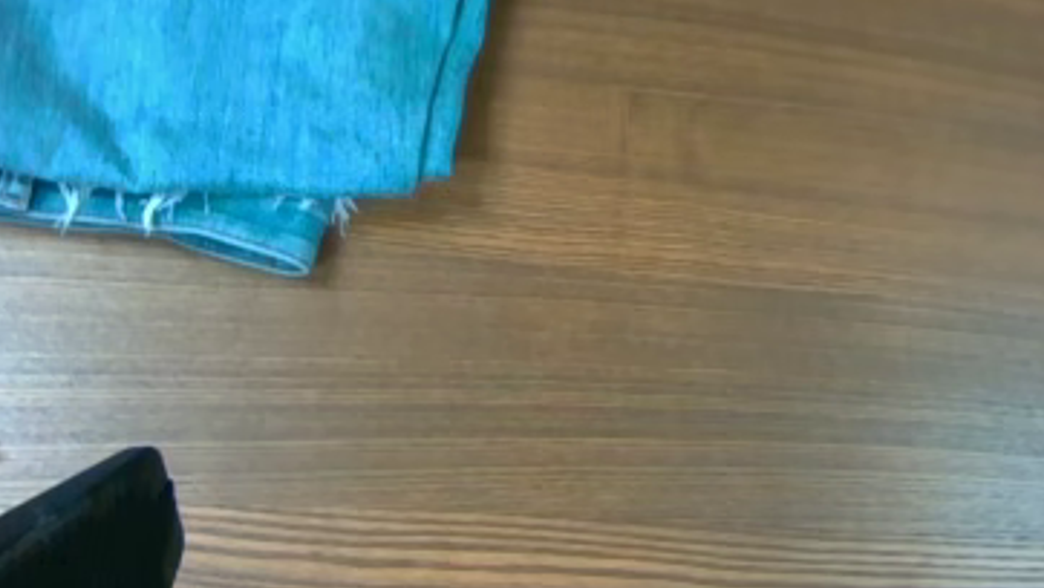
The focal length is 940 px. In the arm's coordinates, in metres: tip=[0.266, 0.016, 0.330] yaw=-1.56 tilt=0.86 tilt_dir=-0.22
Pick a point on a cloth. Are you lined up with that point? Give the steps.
Cloth: at (177, 10)
Going straight down, the gripper lands at: (423, 525)
Offset right in the picture ≈ -0.131 m
Offset up in the picture ≈ 0.213 m
Picture right, in the arm's axes = (cos(yaw), sin(yaw)) = (cos(-1.56), sin(-1.56)) = (0.011, -1.000)
Picture up, in the arm's axes = (-sin(yaw), cos(yaw)) = (1.000, 0.011)
Move = offset right × picture right + offset up × picture up = -0.131 × (0.011, -1.000) + 0.213 × (1.000, 0.011) = (0.212, 0.133) m
Target = tip + move = (0.266, 0.016) + (0.212, 0.133) = (0.478, 0.149) m
Length of the move = √(0.212² + 0.133²) = 0.250 m
Lined up (within 0.02 m)? 0.250 ≥ 0.02, so no
